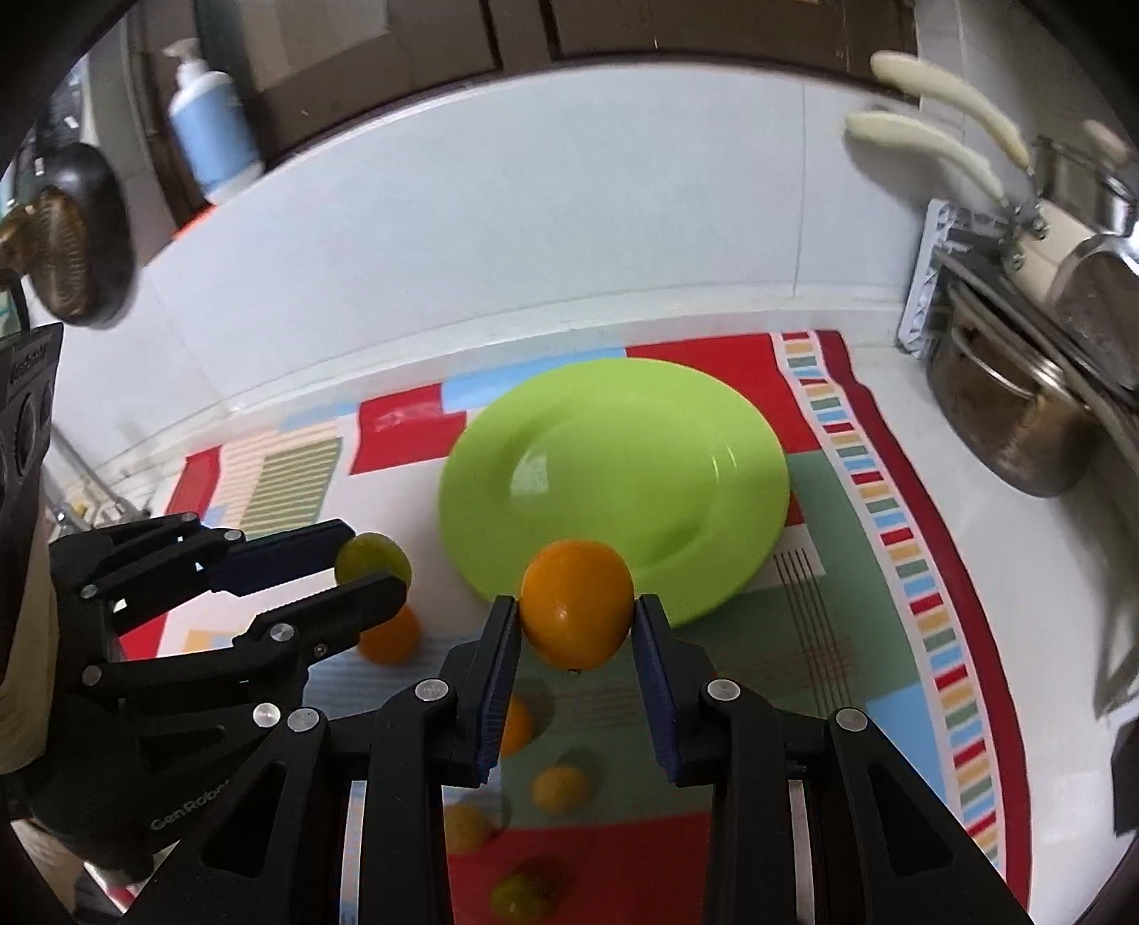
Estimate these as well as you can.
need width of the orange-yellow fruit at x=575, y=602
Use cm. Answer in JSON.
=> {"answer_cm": 2.9}
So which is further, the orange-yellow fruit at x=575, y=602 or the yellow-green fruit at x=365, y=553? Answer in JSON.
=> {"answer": "yellow-green fruit"}
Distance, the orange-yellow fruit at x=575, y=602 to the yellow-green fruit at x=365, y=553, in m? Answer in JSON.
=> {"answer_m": 0.092}
